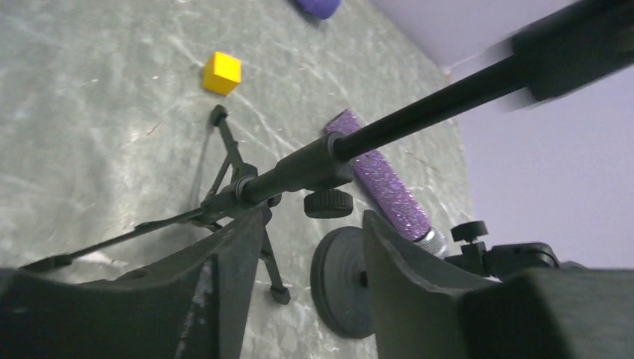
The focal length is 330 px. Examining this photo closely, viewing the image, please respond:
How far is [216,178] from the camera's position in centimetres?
27.2

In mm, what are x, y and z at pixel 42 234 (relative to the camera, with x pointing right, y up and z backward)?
(-168, -34, -192)

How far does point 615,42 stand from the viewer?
0.07 m

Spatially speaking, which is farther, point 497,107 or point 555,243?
point 497,107

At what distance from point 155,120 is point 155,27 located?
3.56 inches

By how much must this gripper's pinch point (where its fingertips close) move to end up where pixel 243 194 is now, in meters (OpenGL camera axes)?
(-0.039, 0.010, -0.035)

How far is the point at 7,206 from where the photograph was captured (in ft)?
0.61

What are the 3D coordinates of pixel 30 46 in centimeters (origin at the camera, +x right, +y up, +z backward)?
(-19.6, 8.8, -21.5)

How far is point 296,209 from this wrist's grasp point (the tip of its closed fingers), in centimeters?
18.4

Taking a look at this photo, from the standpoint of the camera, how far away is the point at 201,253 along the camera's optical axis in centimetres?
9.3

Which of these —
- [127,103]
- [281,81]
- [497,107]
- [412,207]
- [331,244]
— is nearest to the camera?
[127,103]

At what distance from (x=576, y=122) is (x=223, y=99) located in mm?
595

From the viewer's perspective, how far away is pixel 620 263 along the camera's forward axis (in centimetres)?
46.4

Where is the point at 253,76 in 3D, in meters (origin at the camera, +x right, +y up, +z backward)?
(-0.073, 0.107, -0.343)

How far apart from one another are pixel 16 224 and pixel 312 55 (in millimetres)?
343

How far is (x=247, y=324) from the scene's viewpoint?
0.26 meters

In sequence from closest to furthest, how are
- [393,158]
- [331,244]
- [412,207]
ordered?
[331,244]
[412,207]
[393,158]

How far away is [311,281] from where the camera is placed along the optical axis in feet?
1.03

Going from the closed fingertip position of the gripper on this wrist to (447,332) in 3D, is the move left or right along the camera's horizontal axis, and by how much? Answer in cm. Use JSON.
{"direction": "right", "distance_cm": 2.7}

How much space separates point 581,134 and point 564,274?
0.67 metres

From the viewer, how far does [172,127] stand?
26.6 cm

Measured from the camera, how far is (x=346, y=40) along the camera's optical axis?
0.49 m

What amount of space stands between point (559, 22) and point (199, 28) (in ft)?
1.03

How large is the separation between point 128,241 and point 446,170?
1.741 ft

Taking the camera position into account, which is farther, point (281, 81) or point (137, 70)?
point (281, 81)

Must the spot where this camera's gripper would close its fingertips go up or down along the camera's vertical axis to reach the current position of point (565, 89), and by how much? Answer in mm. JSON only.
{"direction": "up", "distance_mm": 41}
